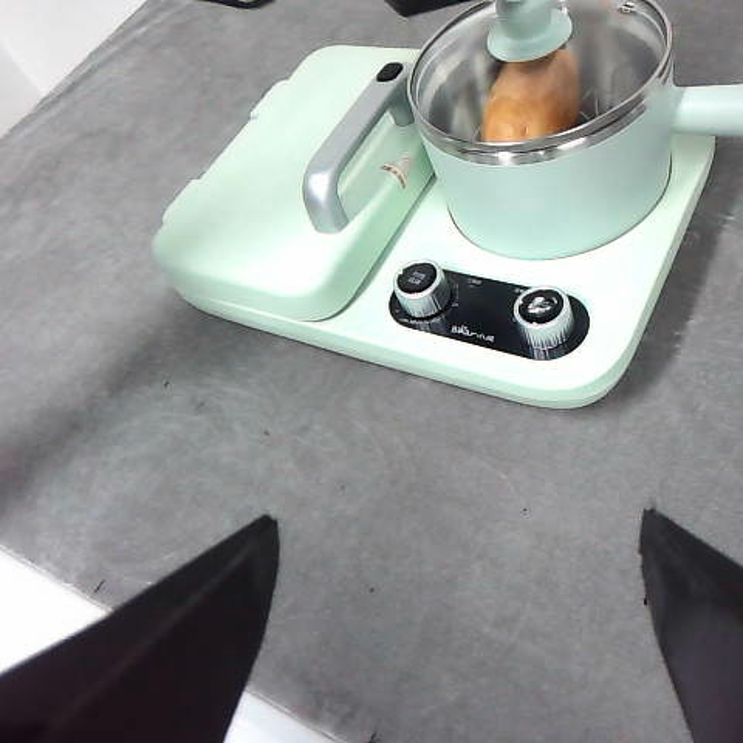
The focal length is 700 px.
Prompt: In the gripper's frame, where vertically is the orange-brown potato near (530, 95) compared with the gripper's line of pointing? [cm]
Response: Up by 7.4 centimetres

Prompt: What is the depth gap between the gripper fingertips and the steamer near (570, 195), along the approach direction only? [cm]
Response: 30.8 centimetres

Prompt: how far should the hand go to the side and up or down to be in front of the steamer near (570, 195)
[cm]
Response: Right by 6.4 centimetres, up by 2.0 centimetres

